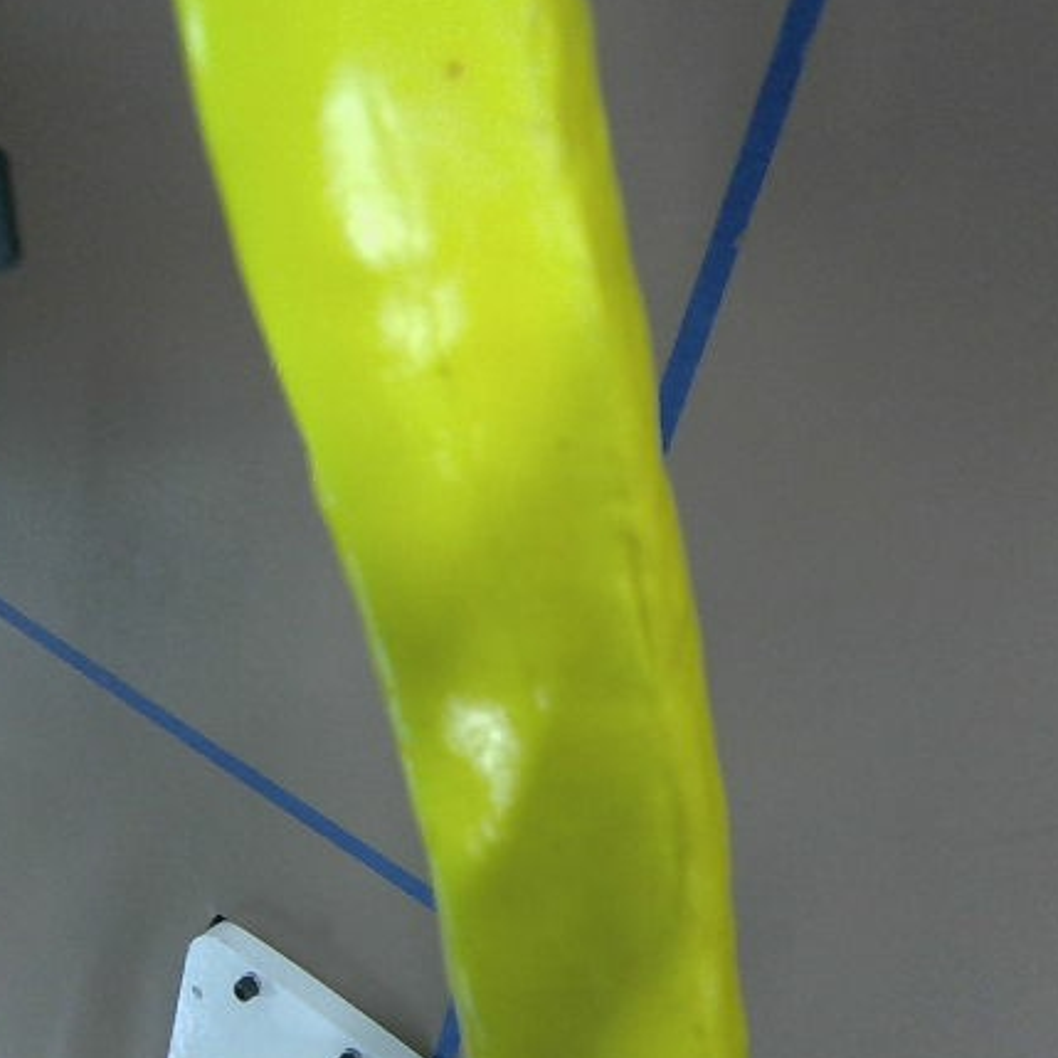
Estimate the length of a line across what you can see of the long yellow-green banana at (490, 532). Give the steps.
True size ≈ 3.6 cm
Opposite edges: (344, 560), (669, 500)
Size in pixels = √((669 - 344)² + (560 - 500)²) = 330 px
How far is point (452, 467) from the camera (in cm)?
11.5
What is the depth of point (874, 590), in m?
0.351
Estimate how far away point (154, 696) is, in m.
0.532
